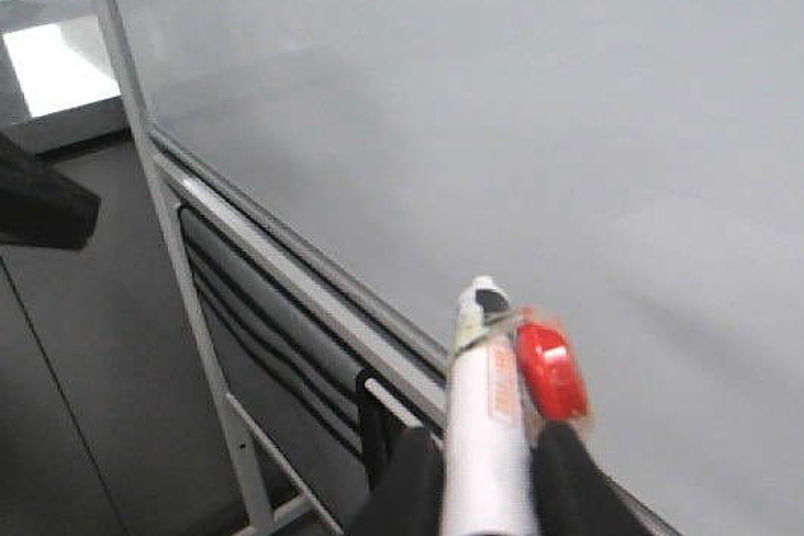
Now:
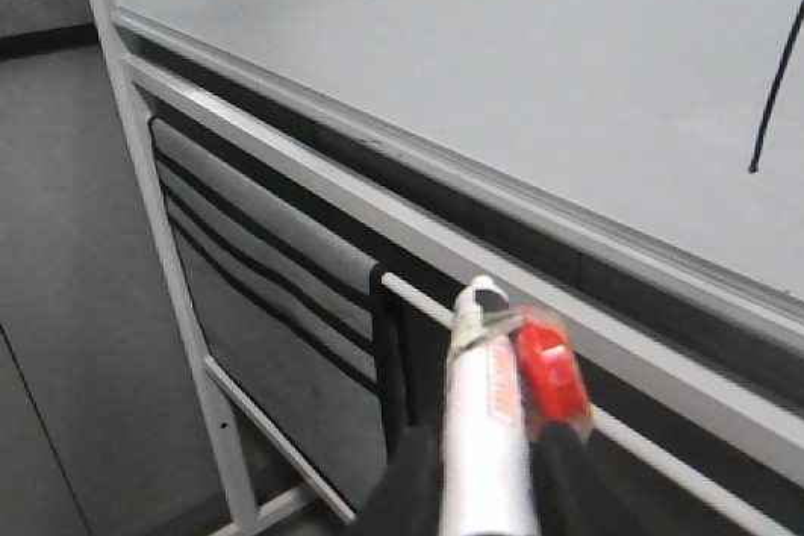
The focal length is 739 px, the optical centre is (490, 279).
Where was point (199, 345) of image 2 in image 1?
[221, 384]
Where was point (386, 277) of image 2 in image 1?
[369, 382]
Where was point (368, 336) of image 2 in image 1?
[356, 420]
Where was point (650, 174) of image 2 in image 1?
hidden
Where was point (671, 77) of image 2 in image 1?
hidden
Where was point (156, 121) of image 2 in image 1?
[184, 210]
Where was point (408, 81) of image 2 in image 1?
[378, 265]
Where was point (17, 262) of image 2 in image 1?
[67, 322]
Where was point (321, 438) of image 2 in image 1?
[323, 481]
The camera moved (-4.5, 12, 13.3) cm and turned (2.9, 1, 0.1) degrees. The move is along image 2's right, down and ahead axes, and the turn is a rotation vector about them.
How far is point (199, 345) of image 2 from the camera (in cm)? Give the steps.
Same point in image 1: (221, 384)
Lens distortion: small
Corrected for the turn = (221, 384) rotated by (-2.9, -1, -0.1) degrees = (204, 424)
Shift in y = 424 - 345 = 79 px
Pixels from centre = 424 - 279 = 145 px
Depth = (focal length * move down - pixels from centre * move ahead) / shift = (739 * 12 - 145 * 13.3) / 79 = (8868 - 1928.5) / 79 = 6939.5 / 79 = 87.8 cm
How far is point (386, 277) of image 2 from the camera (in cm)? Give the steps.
Same point in image 1: (369, 382)
Lens distortion: small
Corrected for the turn = (369, 382) rotated by (-2.9, -1, -0.1) degrees = (355, 421)
Shift in y = 421 - 277 = 144 px
Pixels from centre = 421 - 279 = 142 px
Depth = (focal length * move down - pixels from centre * move ahead) / shift = (739 * 12 - 142 * 13.3) / 144 = (8868 - 1888.6) / 144 = 6979.4 / 144 = 48.5 cm
